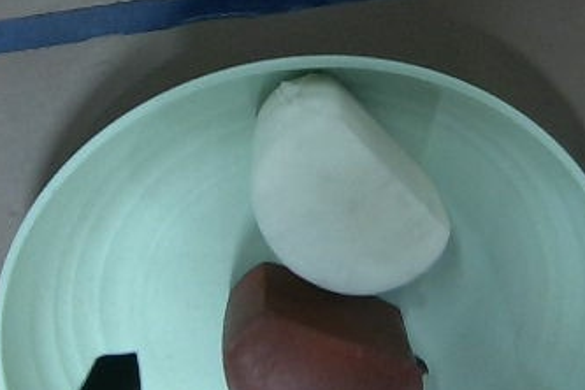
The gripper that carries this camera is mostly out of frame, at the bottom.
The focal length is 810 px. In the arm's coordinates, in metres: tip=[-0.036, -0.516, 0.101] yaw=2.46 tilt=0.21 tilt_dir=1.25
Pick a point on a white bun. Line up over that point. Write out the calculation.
White bun: at (345, 211)
Spot straight below the gripper: (349, 220)
Gap right in the picture ≈ -0.001 m
Gap up in the picture ≈ 0.003 m
Picture right, in the arm's axes = (cos(yaw), sin(yaw)) = (cos(2.46), sin(2.46)) = (-0.777, 0.630)
Picture up, in the arm's axes = (-sin(yaw), cos(yaw)) = (-0.630, -0.777)
Move = gap right × picture right + gap up × picture up = -0.001 × (-0.777, 0.630) + 0.003 × (-0.630, -0.777) = (-0.001, -0.003) m
Goal = tip + move = (-0.036, -0.516) + (-0.001, -0.003) = (-0.037, -0.519) m
Distance to move = √((-0.001)² + (-0.003)²) = 0.003 m
Lined up to begin with (within 0.02 m)? 0.003 < 0.02, so yes
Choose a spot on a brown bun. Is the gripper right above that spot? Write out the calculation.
Brown bun: at (320, 350)
Spot straight below the gripper: (349, 220)
Gap right in the picture ≈ -0.009 m
Gap up in the picture ≈ -0.043 m
Picture right, in the arm's axes = (cos(yaw), sin(yaw)) = (cos(2.46), sin(2.46)) = (-0.777, 0.630)
Picture up, in the arm's axes = (-sin(yaw), cos(yaw)) = (-0.630, -0.777)
Move = gap right × picture right + gap up × picture up = -0.009 × (-0.777, 0.630) + (-0.043) × (-0.630, -0.777) = (0.034, 0.028) m
Goal = tip + move = (-0.036, -0.516) + (0.034, 0.028) = (-0.002, -0.488) m
Distance to move = √(0.034² + 0.028²) = 0.044 m
Lined up (within 0.02 m)? 0.044 ≥ 0.02, so no
